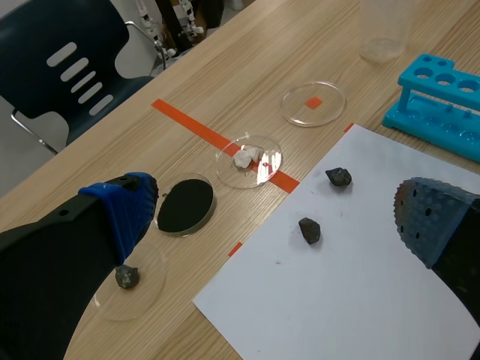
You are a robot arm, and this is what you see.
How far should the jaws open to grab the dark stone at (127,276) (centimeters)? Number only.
2.6
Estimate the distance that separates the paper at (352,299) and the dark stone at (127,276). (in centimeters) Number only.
23.7
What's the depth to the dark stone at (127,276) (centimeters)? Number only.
32.6
